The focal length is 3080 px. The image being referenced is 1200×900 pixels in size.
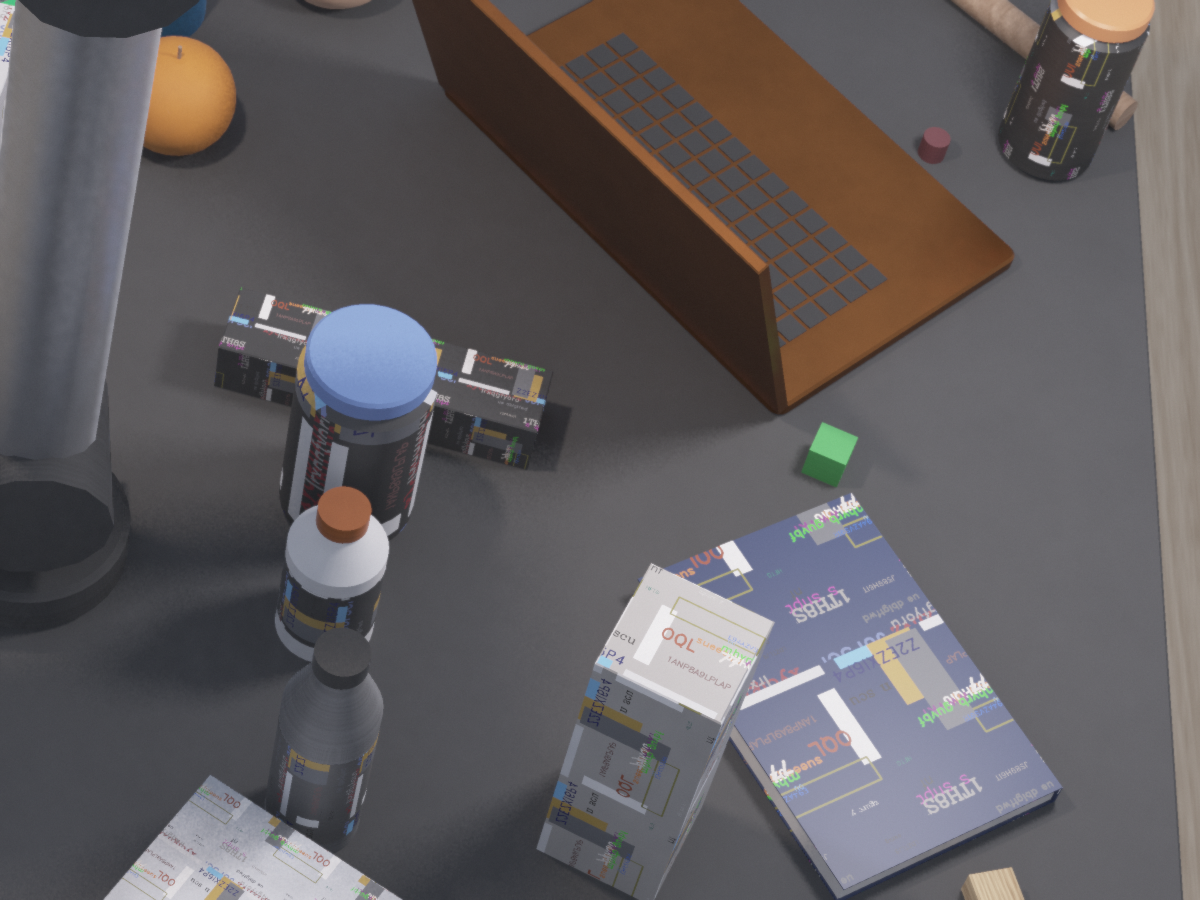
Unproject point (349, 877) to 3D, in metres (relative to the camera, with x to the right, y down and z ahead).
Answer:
(-0.134, 0.230, 1.655)

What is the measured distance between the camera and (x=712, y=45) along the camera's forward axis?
213.1 centimetres

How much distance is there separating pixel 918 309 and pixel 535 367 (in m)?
0.279

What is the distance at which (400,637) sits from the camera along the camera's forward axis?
1.816 m

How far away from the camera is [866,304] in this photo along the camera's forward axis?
201.5cm

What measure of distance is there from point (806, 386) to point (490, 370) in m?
0.212

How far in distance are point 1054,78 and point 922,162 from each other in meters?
0.116

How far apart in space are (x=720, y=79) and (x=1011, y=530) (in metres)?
0.392

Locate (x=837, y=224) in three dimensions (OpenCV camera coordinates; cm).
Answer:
(15.8, -15.0, 205.3)

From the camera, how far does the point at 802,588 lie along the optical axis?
1.866 metres

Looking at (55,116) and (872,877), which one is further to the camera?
(872,877)

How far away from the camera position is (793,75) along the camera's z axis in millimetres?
2127

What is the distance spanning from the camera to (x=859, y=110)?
2.118 m

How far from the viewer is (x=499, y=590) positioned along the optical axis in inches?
72.75

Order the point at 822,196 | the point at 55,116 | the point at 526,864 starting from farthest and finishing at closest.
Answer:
the point at 822,196, the point at 526,864, the point at 55,116

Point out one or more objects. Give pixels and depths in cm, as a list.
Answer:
- cap [934,145]: 210.4 cm
- laptop [743,157]: 207.4 cm

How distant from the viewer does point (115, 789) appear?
172.5cm

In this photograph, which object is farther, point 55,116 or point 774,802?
point 774,802
